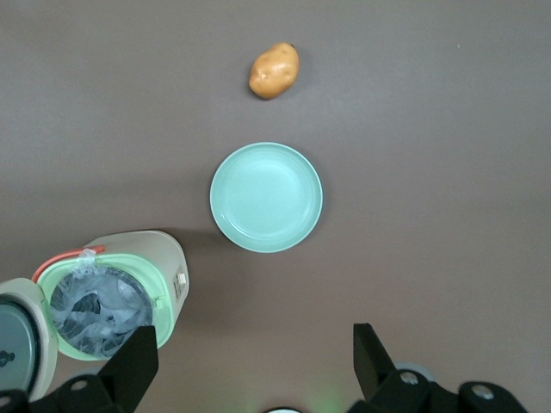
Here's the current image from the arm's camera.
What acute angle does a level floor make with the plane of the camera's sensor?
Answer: 12 degrees.
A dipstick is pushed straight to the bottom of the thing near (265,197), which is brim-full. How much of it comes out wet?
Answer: 0.013 metres.
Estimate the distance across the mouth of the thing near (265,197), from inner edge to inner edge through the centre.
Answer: 0.186 metres.
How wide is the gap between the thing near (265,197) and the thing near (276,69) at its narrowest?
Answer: 0.075 metres.
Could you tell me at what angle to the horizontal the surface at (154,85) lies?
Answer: 0 degrees.
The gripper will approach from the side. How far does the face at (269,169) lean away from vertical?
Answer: 88 degrees.
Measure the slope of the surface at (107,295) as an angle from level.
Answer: 1 degree.
